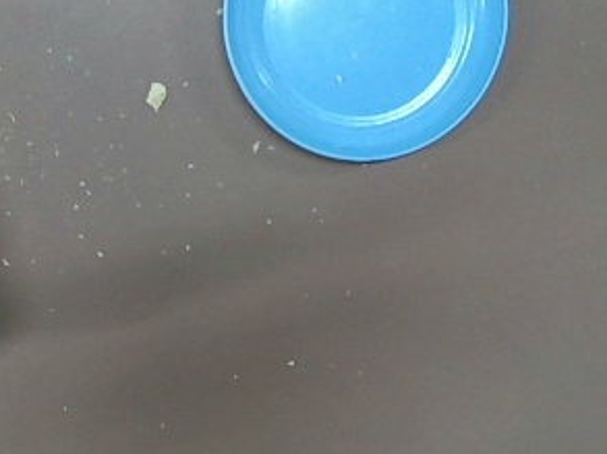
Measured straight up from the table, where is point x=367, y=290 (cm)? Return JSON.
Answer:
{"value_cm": 0}
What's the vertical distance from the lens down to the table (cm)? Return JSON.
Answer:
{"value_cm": 58}
